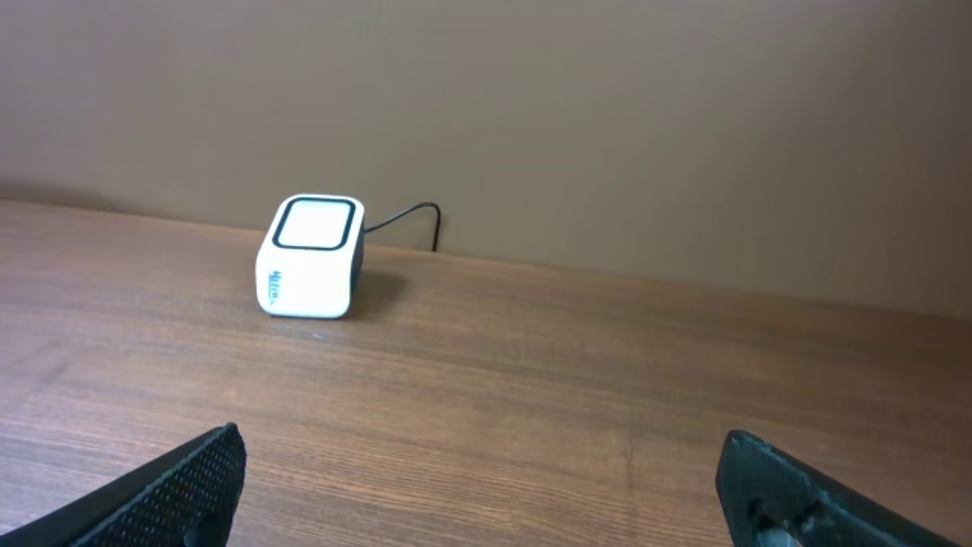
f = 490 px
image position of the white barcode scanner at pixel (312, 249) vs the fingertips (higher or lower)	higher
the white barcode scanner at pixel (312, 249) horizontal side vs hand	left
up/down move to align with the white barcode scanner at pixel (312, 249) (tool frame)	down: 0.106 m
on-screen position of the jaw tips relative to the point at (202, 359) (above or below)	below
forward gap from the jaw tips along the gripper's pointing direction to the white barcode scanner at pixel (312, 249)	0.366 m
